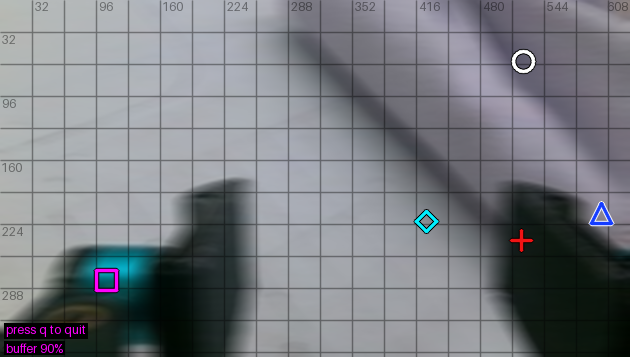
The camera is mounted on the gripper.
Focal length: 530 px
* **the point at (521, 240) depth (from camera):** 3.8 inches
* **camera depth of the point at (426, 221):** 7.9 inches
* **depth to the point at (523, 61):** 8.2 inches
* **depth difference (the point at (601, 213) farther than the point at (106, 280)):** 3.9 inches
